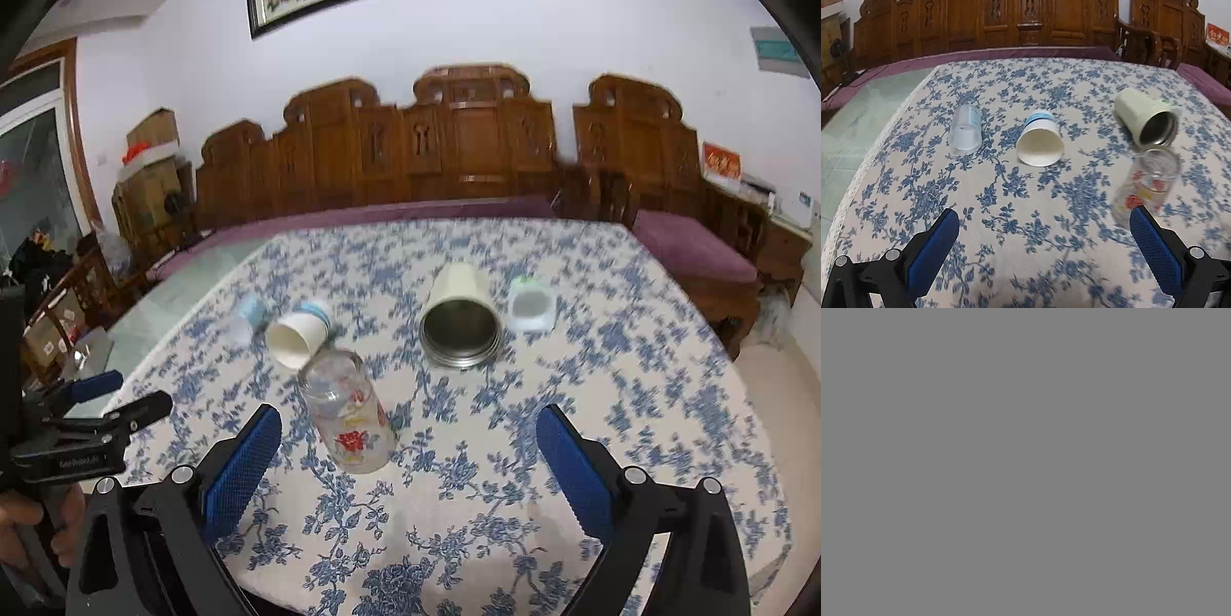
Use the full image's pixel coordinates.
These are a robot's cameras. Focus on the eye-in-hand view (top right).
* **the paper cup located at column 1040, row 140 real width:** 0.07m
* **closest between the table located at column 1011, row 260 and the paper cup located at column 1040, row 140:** the table
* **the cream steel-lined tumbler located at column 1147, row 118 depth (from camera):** 0.32m
